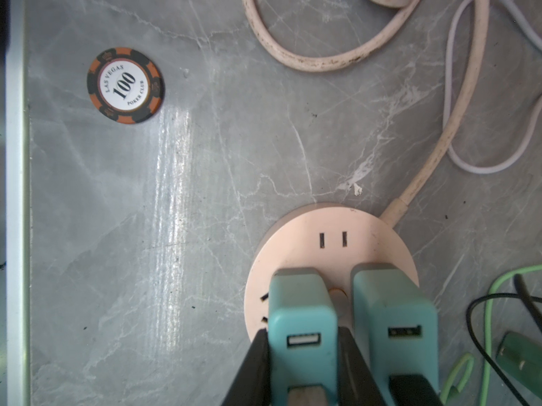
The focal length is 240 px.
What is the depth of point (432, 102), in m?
0.162
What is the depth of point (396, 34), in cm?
15.6
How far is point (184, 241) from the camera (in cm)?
14.8
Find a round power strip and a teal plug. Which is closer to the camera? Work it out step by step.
Round power strip: at (327, 237), depth ≈ 12.9 cm
Teal plug: at (302, 313), depth ≈ 8.3 cm
Comparison: 8.3 < 12.9
Closer: teal plug
